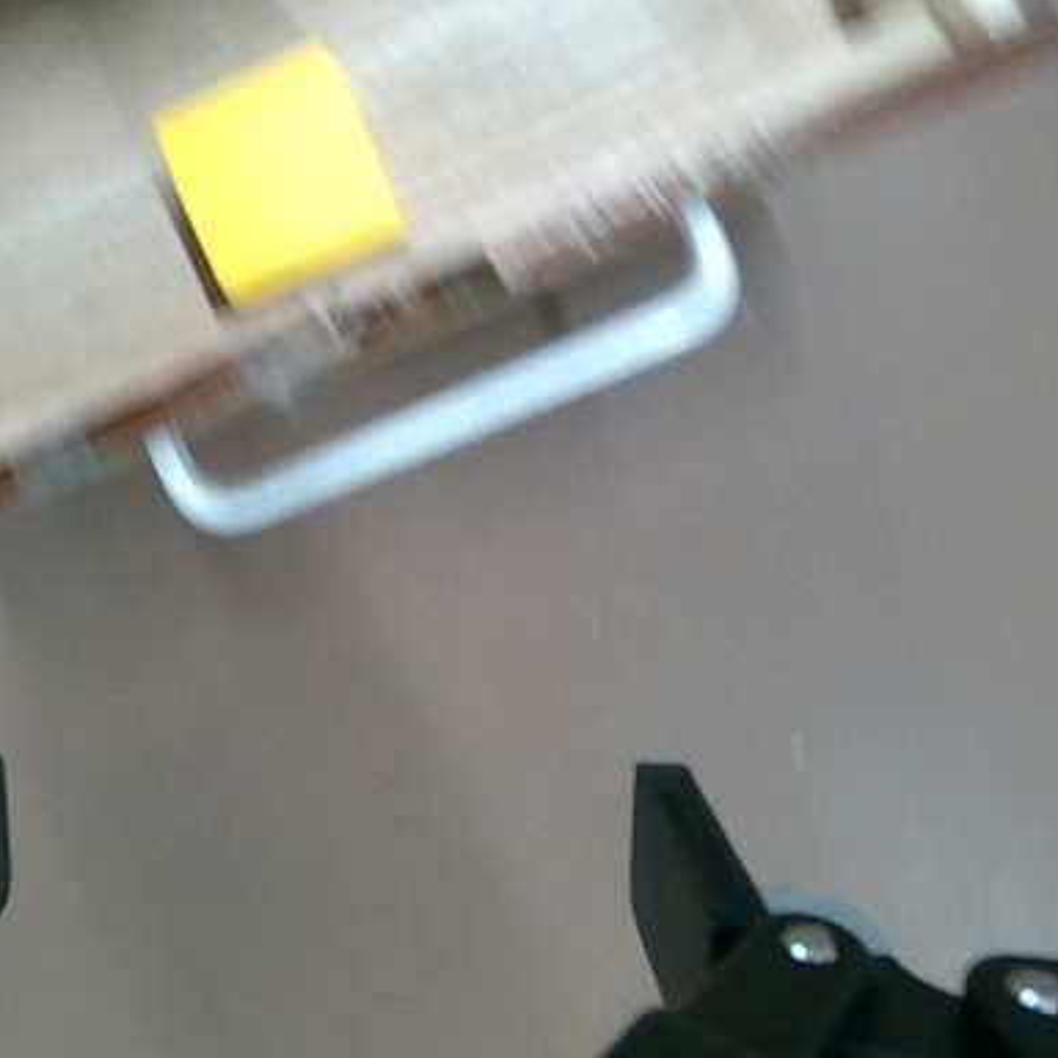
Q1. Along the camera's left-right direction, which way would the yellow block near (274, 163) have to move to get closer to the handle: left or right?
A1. Right.

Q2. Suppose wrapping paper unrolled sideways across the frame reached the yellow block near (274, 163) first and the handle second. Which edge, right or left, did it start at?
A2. Left.

